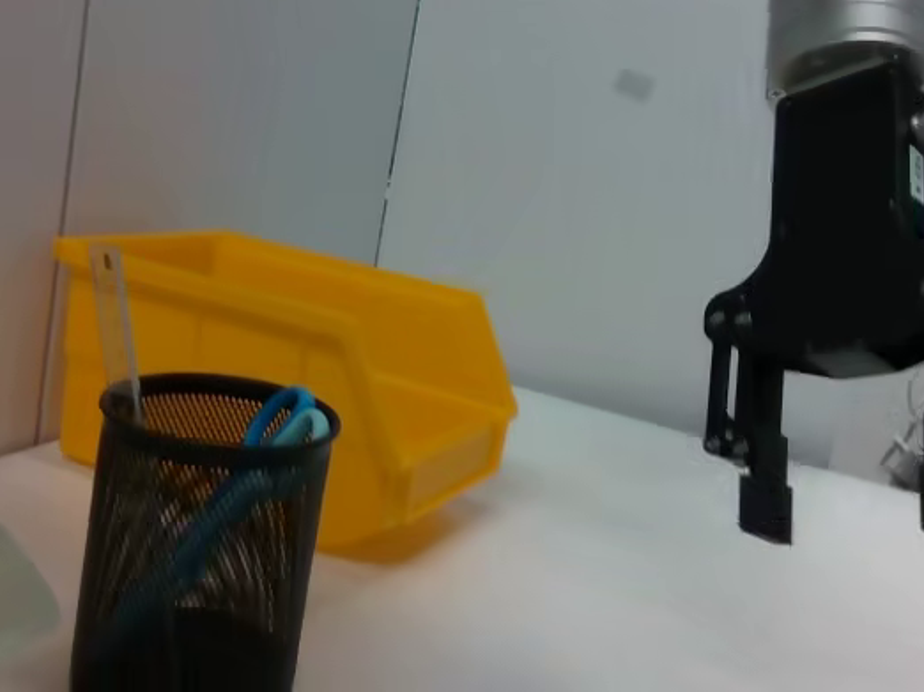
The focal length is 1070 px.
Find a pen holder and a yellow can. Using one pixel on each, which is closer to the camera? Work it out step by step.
Pen holder: at (204, 553), depth ~ 34.9 cm
Yellow can: at (346, 376), depth ~ 48.7 cm
Depths: 34.9 < 48.7
Closer to the camera: pen holder
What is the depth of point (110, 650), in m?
0.36
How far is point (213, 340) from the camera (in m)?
0.52
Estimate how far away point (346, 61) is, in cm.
82.5
